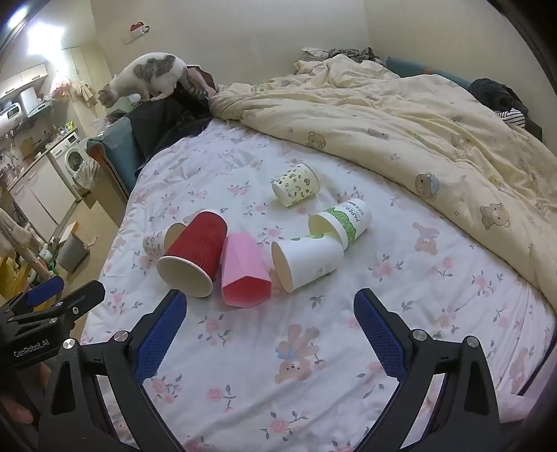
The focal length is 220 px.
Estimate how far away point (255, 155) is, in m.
0.555
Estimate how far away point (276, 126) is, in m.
0.572
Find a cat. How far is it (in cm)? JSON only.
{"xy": [150, 74], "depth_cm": 64.7}
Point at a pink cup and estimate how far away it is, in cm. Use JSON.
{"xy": [243, 269], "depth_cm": 25.3}
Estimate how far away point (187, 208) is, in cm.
45.1
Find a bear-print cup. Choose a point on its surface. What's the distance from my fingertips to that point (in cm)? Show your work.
Where the fingertips would meet: at (271, 290), depth ≈ 12.9 cm
Bear-print cup: at (296, 185), depth ≈ 37.8 cm
Ahead = object depth - fingertip depth = 37.8 - 12.9 = 24.9 cm
Right of the fingertips ≈ 4.6 cm
Down from the fingertips ≈ -12.0 cm
Total distance = √(ahead² + right² + down²) = √(24.9² + 4.6² + (-12.0)²) = 28.0 cm
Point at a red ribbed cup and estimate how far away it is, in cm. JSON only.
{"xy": [195, 253], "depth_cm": 26.8}
